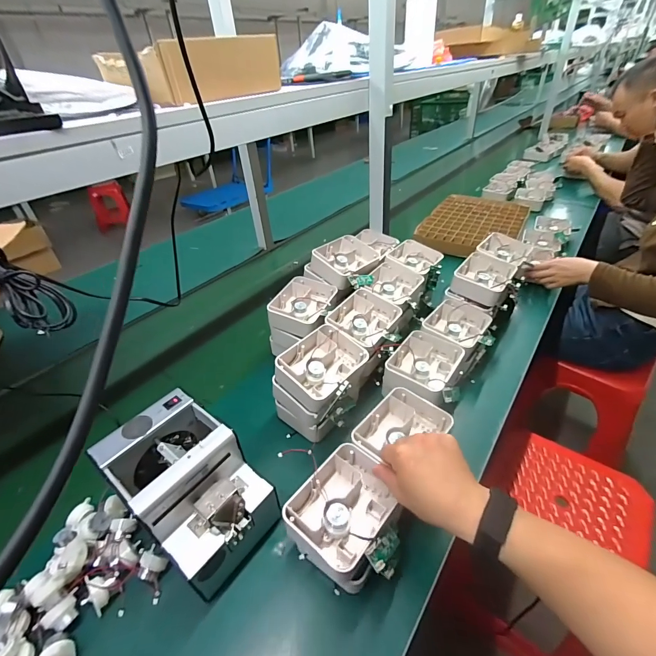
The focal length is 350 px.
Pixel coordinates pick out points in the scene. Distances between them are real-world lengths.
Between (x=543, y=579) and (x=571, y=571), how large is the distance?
0.023 meters

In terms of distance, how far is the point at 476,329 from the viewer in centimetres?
67.3

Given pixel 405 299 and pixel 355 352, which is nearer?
pixel 355 352

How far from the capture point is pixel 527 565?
299 millimetres

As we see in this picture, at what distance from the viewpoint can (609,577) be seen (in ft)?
0.896

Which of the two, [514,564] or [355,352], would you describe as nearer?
[514,564]

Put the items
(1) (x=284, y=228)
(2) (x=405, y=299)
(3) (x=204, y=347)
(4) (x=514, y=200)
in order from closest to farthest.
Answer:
(2) (x=405, y=299)
(3) (x=204, y=347)
(4) (x=514, y=200)
(1) (x=284, y=228)

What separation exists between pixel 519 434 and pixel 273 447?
621 millimetres

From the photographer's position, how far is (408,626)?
38.5 centimetres

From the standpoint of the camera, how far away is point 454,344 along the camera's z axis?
615 mm

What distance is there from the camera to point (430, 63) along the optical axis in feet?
3.056

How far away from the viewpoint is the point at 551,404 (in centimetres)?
135.1

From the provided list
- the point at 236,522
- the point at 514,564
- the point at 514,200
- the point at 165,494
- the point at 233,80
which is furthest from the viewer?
the point at 514,200

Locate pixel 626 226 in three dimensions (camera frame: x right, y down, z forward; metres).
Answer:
(1.287, -0.439, 1.493)

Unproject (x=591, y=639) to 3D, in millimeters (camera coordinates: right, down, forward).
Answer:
(209, 247, 274)

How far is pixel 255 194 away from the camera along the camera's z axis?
1.064 meters

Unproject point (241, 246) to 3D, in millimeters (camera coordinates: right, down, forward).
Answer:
(-307, -289, 1223)

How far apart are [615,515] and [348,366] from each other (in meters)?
0.627

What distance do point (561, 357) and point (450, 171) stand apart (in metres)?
1.724

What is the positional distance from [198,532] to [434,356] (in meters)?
0.454

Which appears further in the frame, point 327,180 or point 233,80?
point 327,180

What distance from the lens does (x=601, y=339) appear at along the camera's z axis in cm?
97.0

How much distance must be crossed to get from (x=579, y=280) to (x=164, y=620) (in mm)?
985
